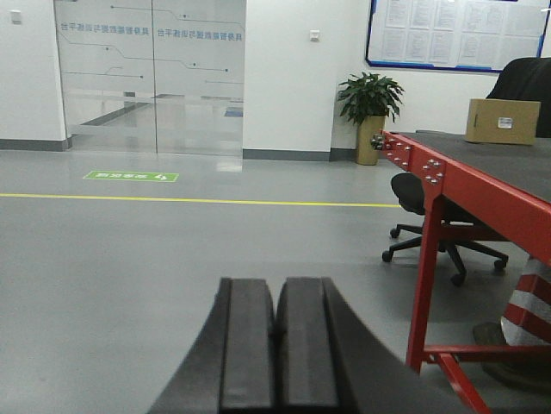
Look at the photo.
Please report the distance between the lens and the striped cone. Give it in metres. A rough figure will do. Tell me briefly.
Looks like 1.5 m.
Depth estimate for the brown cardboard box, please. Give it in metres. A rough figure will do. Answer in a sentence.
The brown cardboard box sits about 1.5 m away.
